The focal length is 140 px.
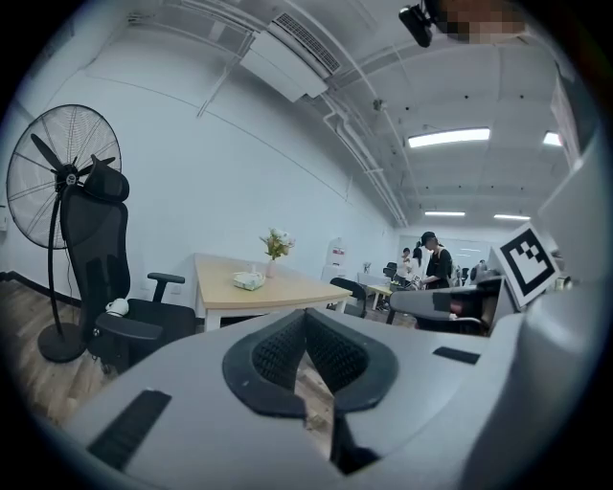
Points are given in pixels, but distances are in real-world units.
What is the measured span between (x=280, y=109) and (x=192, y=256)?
2.065m

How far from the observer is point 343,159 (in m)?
2.550

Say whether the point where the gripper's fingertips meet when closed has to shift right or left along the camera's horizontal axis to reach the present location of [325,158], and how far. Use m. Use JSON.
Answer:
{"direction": "right", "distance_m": 0.306}

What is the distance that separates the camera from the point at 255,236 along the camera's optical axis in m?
1.530

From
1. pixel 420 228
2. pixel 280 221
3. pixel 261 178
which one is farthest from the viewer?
pixel 420 228

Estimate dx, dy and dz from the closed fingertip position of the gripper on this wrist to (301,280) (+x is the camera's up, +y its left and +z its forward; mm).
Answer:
(-250, 47, 993)

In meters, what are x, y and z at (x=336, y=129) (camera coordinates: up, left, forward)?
(1.603, -0.432, 1.722)

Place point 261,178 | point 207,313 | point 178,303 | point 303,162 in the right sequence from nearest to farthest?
1. point 207,313
2. point 178,303
3. point 261,178
4. point 303,162

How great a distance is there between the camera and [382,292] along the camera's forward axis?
4.855 feet

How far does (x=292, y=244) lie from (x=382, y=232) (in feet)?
13.712

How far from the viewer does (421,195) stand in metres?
3.997

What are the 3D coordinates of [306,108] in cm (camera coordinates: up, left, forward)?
(211.8, 0.4, 179.6)

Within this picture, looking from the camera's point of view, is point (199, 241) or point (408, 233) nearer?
point (199, 241)

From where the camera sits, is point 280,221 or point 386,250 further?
point 386,250

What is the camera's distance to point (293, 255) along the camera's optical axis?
75.83 inches

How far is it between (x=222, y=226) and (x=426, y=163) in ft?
14.694

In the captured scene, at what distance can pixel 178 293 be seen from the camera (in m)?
1.023

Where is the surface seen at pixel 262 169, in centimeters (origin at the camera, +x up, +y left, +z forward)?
(82.4, 49.1, 150.2)

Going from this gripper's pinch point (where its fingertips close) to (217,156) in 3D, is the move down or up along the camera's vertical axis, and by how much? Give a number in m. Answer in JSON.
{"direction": "up", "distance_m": 0.888}

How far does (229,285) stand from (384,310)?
336.7 cm

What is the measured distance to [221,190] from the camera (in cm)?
123.3

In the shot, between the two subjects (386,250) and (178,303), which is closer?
(178,303)

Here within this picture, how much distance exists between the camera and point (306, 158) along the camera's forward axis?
191.3 cm

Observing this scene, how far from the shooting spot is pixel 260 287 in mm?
696

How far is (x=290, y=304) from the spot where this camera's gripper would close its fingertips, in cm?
60.0

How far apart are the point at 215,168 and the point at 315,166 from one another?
1.427 meters

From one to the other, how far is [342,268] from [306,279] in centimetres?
122.3
